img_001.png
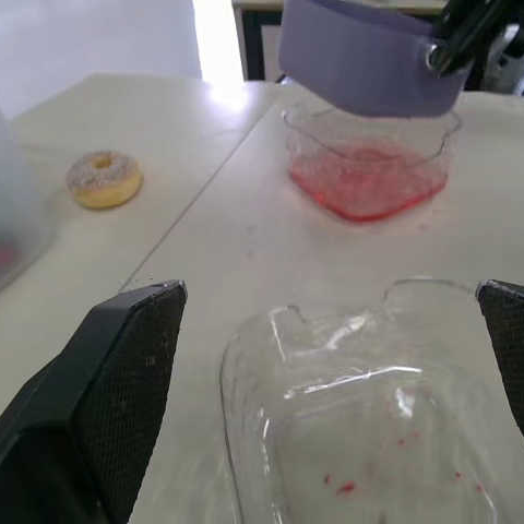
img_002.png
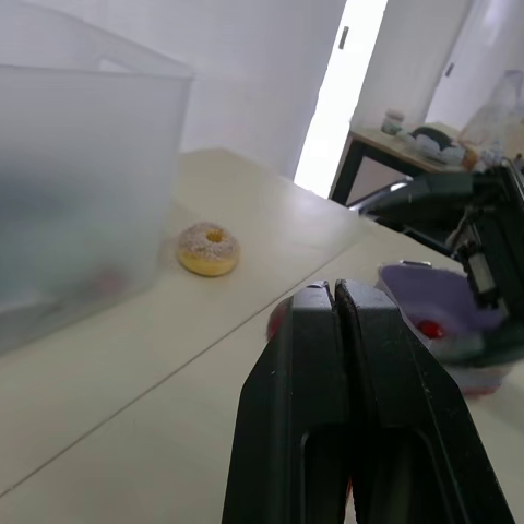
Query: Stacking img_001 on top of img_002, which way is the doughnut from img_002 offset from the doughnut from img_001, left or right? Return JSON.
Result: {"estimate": "right"}
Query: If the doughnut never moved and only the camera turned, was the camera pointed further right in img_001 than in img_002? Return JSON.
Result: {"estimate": "yes"}
